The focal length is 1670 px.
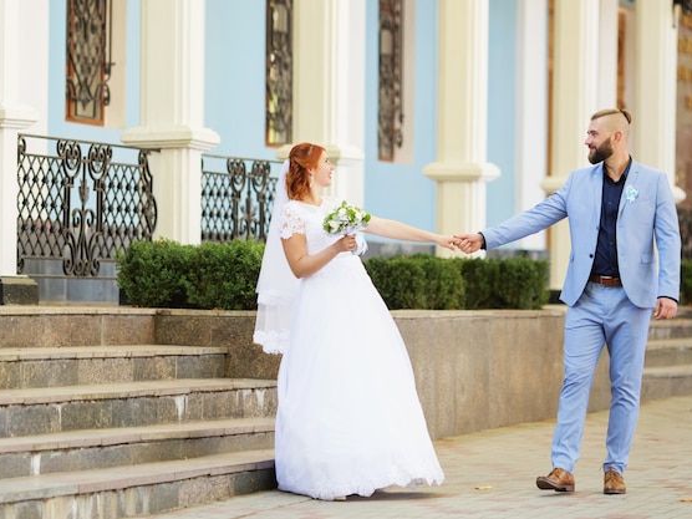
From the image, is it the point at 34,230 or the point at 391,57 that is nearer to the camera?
the point at 34,230

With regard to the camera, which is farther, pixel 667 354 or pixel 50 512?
pixel 667 354

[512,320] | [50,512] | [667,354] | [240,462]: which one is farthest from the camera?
[667,354]

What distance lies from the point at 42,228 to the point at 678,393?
7278 mm

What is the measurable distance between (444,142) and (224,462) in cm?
834

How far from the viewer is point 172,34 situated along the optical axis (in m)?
13.4

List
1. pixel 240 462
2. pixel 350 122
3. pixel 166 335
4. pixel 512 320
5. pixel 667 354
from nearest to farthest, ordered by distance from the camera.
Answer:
1. pixel 240 462
2. pixel 166 335
3. pixel 512 320
4. pixel 667 354
5. pixel 350 122

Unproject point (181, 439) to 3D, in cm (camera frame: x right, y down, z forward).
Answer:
(-98, 107, 988)

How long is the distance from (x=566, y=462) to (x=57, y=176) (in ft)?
19.5

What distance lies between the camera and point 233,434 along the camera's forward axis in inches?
408

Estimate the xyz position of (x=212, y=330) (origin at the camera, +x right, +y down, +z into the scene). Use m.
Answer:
(-0.94, 0.50, 11.76)

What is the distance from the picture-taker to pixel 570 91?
761 inches

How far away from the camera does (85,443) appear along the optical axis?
921 cm

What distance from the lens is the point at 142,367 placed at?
10988mm

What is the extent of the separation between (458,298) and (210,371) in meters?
3.64

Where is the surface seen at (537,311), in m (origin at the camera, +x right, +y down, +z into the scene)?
(1.72, 0.47, 15.01)

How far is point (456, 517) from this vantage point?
29.0 ft

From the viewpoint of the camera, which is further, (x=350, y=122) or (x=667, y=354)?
(x=350, y=122)

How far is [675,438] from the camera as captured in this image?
1320 cm

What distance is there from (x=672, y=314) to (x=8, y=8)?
517 cm

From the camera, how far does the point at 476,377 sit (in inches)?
542

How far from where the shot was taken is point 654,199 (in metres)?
9.88

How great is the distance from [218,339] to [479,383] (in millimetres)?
2981
